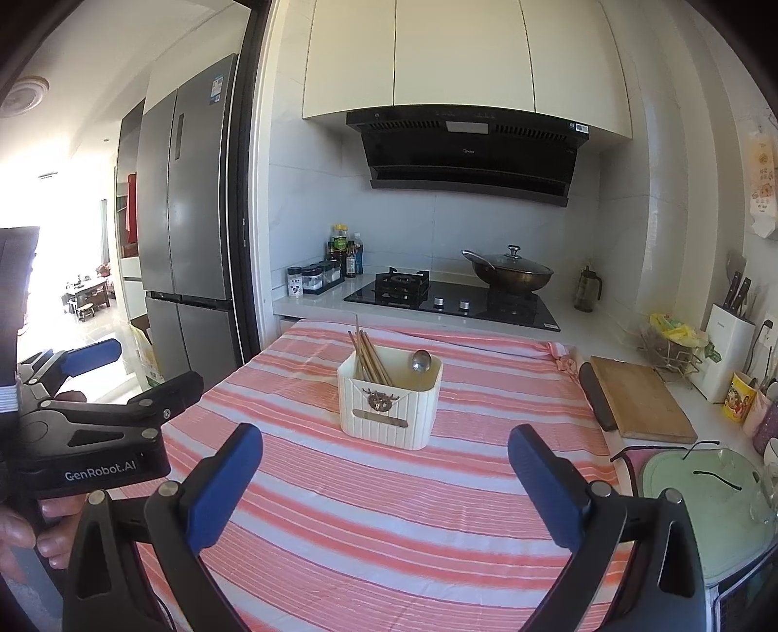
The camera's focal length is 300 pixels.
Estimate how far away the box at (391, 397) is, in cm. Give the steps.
Physical size ≈ 15.8 cm
Endpoints: (338, 388), (436, 405)
Size in pixels = √((436 − 338)² + (405 − 388)²) = 99 px
Distance from the camera = focal length × physical size / size in pixels = 300 × 15.8 / 99 = 47.9 cm
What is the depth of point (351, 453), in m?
0.465
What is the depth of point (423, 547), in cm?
30.8
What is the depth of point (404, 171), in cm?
114.7
